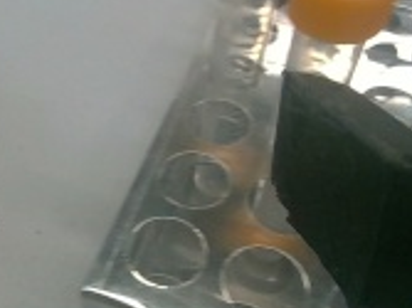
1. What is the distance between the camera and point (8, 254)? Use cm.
About 20.3 cm
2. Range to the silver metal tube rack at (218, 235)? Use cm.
About 13.7 cm
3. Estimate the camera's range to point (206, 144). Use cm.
About 15.6 cm
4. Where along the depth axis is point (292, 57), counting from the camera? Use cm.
About 13.5 cm
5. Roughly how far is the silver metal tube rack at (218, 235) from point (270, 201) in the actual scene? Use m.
About 0.018 m
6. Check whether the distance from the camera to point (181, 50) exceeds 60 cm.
No
